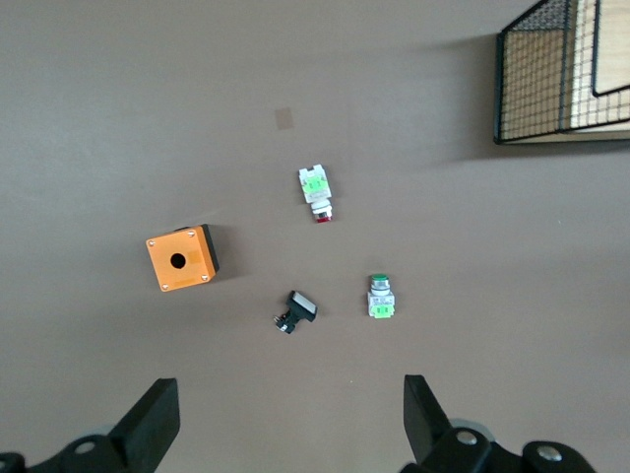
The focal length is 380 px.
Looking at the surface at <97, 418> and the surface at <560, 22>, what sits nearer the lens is the surface at <560, 22>.
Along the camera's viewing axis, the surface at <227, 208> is 58 centimetres out.
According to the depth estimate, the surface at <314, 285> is 60 centimetres from the camera.
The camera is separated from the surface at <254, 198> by 58 centimetres.
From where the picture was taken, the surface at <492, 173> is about 58 centimetres away.
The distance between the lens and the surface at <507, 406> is 65 centimetres.
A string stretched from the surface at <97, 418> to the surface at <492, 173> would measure 75 centimetres.
